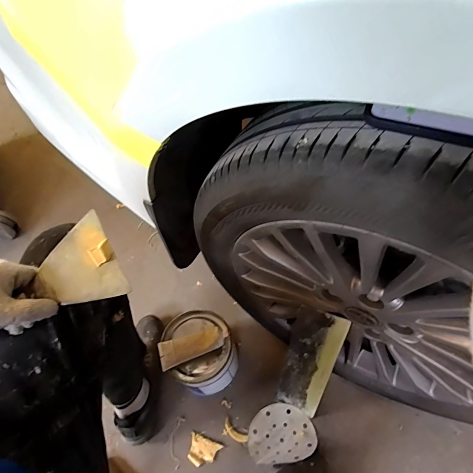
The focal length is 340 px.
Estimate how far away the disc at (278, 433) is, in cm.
71.4
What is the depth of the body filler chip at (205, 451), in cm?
72.2
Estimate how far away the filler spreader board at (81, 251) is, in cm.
41.1
